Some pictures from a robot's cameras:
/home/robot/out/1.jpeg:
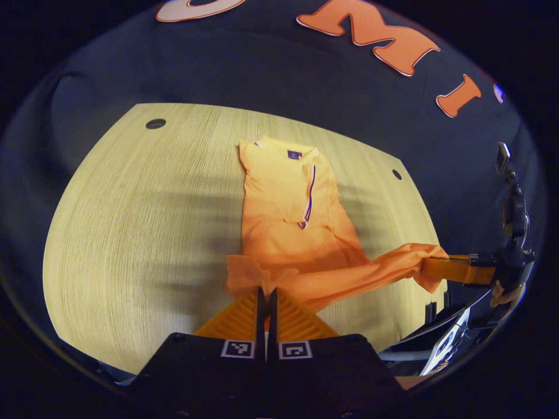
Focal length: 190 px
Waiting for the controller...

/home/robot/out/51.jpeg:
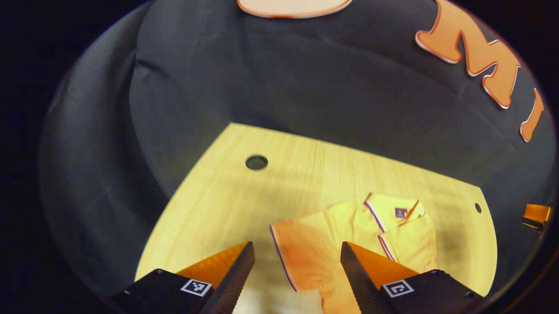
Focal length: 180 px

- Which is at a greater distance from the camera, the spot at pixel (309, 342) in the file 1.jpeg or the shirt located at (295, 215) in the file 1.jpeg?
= shirt located at (295, 215) in the file 1.jpeg
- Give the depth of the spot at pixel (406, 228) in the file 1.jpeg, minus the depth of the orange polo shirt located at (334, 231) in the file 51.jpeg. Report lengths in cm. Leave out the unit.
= 15.3
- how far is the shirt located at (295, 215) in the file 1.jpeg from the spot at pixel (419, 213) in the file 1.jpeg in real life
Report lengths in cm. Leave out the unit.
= 51.2
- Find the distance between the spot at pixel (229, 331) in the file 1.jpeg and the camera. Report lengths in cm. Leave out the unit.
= 7.8
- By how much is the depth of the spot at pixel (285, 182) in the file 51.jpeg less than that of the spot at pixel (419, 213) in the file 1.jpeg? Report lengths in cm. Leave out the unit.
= 13.2
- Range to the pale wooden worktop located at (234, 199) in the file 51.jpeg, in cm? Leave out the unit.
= 34.9
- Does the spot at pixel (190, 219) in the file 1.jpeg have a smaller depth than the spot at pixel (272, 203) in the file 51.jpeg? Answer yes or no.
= Yes
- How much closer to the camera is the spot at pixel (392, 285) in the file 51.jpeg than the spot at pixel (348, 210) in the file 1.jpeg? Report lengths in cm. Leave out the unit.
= 34.9
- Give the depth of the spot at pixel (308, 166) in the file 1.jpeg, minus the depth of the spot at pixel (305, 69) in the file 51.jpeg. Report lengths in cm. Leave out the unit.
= 6.3
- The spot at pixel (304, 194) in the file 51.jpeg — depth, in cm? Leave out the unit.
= 37.2
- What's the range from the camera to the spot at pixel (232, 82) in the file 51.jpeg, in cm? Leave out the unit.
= 44.6
